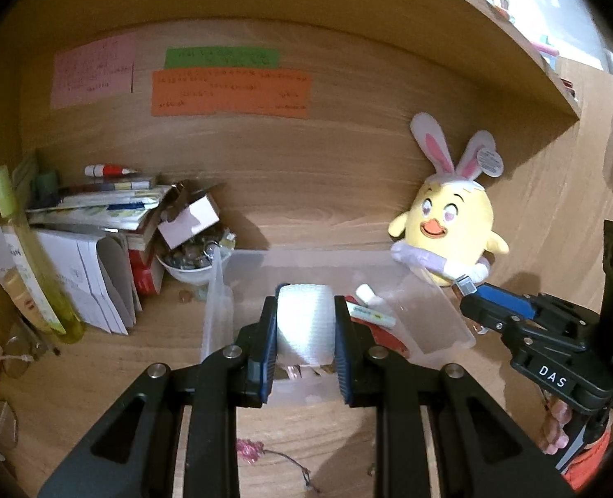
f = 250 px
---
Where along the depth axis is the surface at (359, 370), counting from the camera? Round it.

7 cm

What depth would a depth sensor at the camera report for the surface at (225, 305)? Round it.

27 cm

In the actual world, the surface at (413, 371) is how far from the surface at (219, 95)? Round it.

33 cm

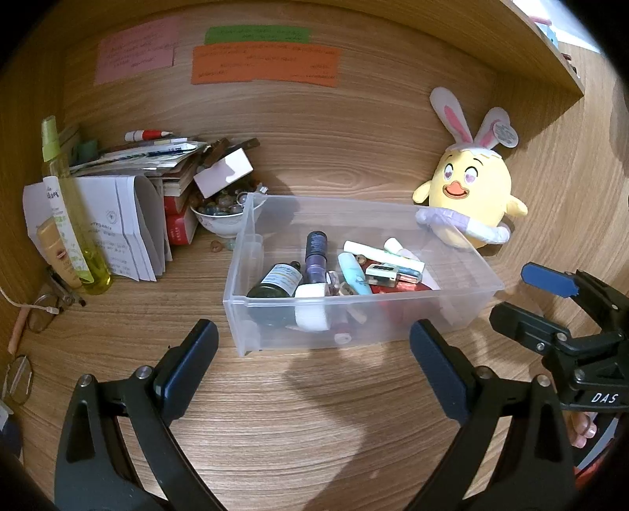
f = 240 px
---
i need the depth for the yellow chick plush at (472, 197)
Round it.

29 cm

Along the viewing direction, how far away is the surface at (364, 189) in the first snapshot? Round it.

40 cm

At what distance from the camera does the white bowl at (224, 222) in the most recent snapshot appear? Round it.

28 cm

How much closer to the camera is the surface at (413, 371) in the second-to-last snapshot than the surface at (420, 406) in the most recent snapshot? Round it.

10 cm

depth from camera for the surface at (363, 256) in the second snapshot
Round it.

30 cm

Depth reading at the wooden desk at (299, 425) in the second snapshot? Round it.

15 cm

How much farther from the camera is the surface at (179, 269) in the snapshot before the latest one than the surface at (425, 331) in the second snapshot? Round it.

17 cm

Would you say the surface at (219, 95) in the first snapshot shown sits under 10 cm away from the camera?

Nope

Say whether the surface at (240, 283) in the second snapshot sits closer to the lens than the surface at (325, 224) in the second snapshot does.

Yep

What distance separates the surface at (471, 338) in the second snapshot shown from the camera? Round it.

22 cm

